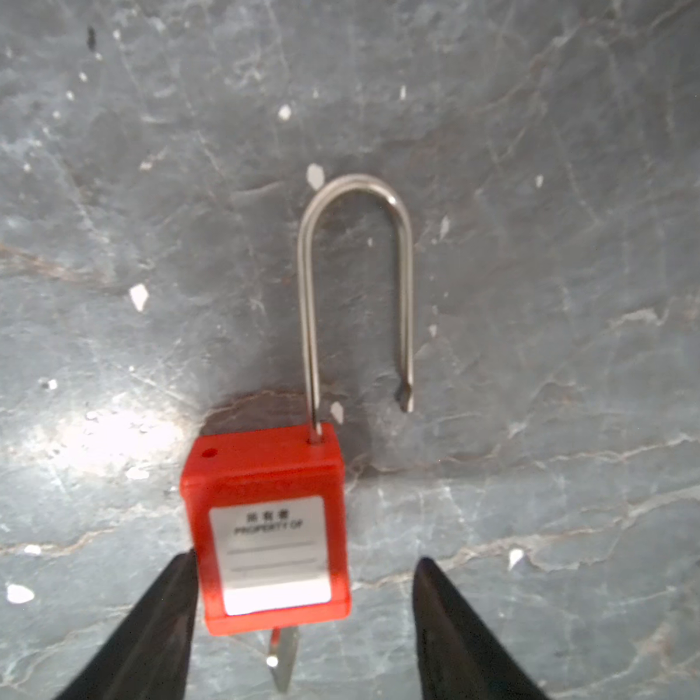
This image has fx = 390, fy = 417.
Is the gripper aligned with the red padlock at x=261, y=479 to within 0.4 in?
no
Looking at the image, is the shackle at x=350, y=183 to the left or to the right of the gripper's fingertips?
right
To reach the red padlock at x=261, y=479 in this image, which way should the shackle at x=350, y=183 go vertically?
down
